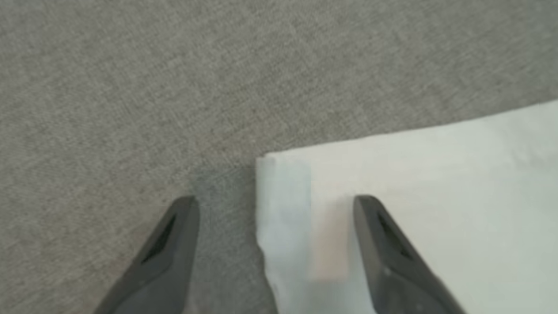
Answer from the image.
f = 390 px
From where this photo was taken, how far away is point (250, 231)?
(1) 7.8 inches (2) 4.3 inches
2
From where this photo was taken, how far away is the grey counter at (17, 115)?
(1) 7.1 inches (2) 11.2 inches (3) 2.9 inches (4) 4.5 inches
4
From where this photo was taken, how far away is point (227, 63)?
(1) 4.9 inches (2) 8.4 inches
1
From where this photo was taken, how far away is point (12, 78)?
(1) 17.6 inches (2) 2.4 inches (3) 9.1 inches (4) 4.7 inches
4
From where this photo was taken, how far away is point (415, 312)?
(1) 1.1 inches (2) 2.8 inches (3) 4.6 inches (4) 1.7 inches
2
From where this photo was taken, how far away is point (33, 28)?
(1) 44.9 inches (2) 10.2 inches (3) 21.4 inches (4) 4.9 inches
4
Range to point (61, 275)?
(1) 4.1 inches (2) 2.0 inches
1
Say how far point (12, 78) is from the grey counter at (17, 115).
0.5 inches
